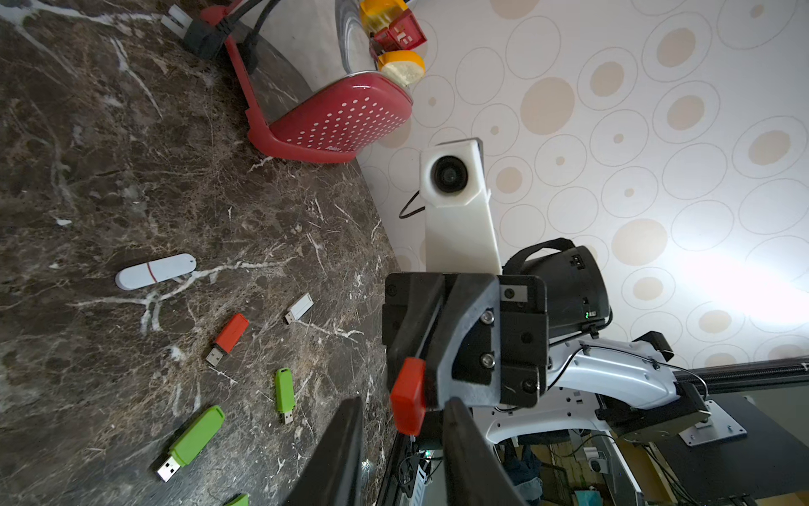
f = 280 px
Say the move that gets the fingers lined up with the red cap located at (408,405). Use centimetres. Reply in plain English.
0.2 cm to the right and 0.8 cm up, then it's aligned.
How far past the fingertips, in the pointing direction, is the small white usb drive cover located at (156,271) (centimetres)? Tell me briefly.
Roughly 14.7 cm.
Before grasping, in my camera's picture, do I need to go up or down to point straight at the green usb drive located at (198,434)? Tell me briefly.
Should be down.
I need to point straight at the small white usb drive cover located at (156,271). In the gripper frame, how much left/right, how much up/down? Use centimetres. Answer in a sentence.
To center the small white usb drive cover located at (156,271) on the tool axis, the gripper moves 20.9 cm to the left and 3.4 cm down.
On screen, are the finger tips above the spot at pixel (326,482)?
Yes.
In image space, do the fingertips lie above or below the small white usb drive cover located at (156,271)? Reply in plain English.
In the photo, the fingertips are below the small white usb drive cover located at (156,271).
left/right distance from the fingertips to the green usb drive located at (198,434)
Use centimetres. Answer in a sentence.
My estimate is 16.9 cm to the left.
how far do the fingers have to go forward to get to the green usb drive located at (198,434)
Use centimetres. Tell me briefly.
8.5 cm in the pointing direction.
